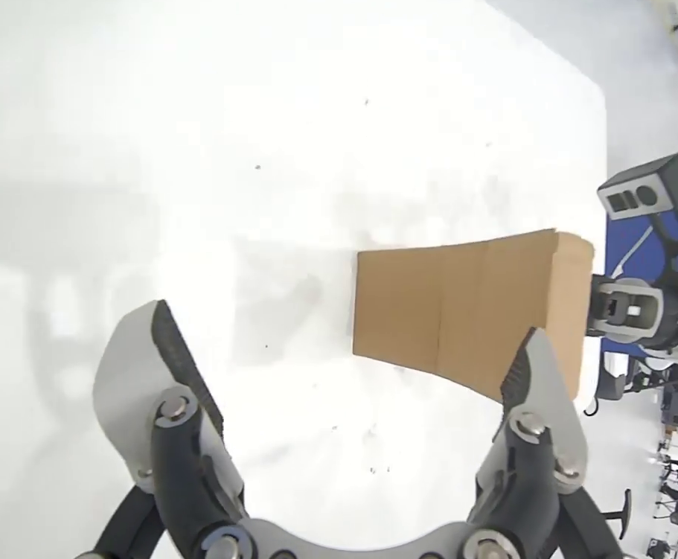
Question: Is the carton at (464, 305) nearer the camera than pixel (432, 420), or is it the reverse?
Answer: The carton at (464, 305)

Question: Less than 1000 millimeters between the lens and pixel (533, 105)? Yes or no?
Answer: Yes

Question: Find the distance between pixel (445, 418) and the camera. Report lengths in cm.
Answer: ~36 centimeters

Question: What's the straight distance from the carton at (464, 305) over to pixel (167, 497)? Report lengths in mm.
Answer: ~176 millimeters

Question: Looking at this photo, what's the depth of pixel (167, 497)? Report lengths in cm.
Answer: ~6 centimeters

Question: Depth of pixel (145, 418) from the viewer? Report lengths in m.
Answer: ~0.08 meters

